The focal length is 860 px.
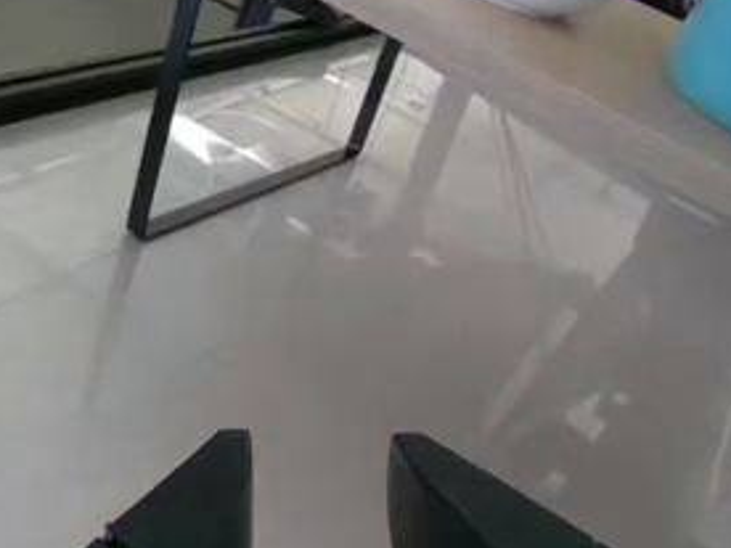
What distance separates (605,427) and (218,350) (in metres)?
0.185

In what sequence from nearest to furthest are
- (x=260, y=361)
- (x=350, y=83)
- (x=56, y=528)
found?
(x=56, y=528), (x=260, y=361), (x=350, y=83)

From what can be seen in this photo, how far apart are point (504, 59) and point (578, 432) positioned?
0.187 m

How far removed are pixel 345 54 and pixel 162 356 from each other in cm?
41.9

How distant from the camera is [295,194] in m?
0.490

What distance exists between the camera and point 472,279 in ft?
1.580

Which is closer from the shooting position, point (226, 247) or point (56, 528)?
point (56, 528)

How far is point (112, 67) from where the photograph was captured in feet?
1.702

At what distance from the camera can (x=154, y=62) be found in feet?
1.765

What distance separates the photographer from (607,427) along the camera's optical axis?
1.360 ft

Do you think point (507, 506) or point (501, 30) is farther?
point (501, 30)

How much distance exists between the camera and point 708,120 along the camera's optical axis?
309 mm

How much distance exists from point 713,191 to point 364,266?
210mm

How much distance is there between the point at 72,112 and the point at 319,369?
228mm

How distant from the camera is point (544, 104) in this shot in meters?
0.287

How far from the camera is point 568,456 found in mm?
384

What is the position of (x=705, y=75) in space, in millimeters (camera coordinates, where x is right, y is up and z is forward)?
(113, 66, 310)

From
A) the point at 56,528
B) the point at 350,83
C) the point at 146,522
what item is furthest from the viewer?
the point at 350,83

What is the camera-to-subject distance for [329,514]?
0.305 meters

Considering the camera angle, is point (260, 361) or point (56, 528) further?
point (260, 361)

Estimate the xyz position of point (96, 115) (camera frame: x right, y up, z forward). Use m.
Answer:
(-0.157, 0.092, 0.486)

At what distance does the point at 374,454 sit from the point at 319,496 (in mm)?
37

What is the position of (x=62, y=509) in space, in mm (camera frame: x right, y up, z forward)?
(-99, -77, 264)
